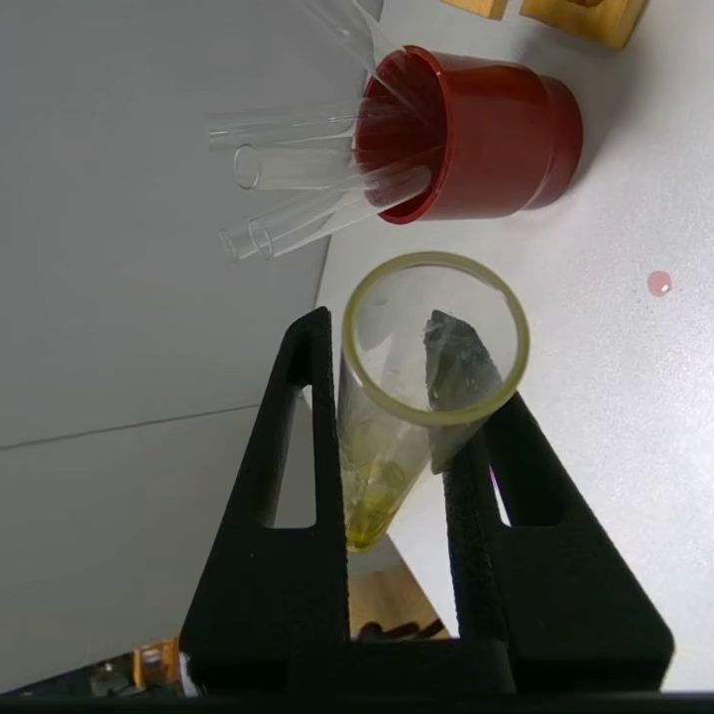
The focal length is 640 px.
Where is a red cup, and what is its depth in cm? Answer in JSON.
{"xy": [501, 117], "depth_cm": 28.9}
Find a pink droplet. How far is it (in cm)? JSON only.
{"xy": [659, 279], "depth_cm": 29.5}
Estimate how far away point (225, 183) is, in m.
0.498
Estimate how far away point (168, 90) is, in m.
0.435
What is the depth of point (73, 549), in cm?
68.3
